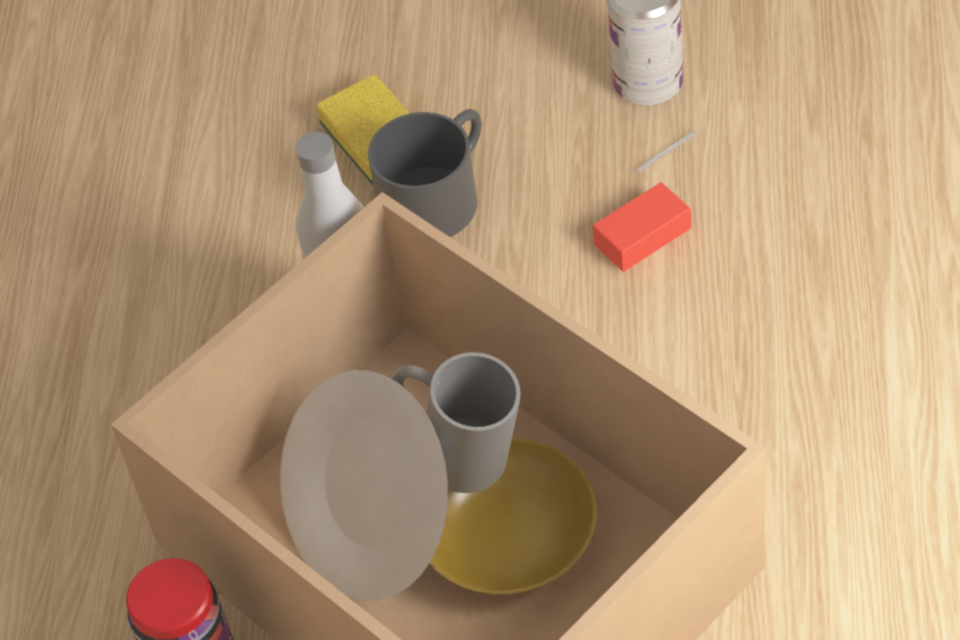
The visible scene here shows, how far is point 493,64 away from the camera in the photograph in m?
2.186

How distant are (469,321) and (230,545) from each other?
294mm

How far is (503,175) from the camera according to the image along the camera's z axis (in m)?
2.098

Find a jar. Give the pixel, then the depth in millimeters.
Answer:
(175, 603), 1696 millimeters

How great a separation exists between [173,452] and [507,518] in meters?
0.276

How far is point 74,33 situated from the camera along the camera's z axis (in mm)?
2266

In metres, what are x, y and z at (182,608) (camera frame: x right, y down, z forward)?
(-0.221, 0.214, 1.693)

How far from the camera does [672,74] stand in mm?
2109

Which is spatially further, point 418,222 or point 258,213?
point 258,213

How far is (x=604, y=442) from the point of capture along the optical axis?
1.857 metres

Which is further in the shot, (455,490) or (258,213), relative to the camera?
(258,213)

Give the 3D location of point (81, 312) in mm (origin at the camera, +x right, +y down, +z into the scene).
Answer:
(-358, -7, 2046)

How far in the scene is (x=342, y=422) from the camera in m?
1.841

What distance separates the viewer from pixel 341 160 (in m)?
2.129

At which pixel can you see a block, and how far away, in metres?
(642, 226), 2.008 metres

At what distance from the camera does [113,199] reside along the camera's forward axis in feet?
6.974

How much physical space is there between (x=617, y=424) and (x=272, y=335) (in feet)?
0.942

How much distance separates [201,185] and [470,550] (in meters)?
0.489

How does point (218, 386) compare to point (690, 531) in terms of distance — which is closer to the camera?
point (690, 531)
